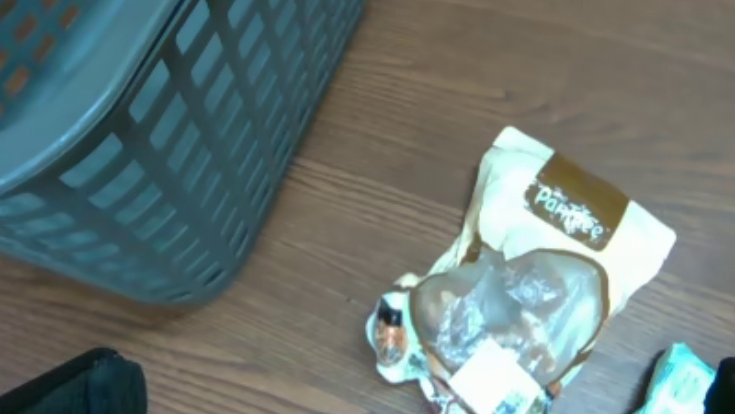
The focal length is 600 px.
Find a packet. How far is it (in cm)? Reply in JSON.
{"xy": [484, 328], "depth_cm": 38.7}
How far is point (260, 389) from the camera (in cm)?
40.8
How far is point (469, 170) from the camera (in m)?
0.486
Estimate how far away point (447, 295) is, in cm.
39.6
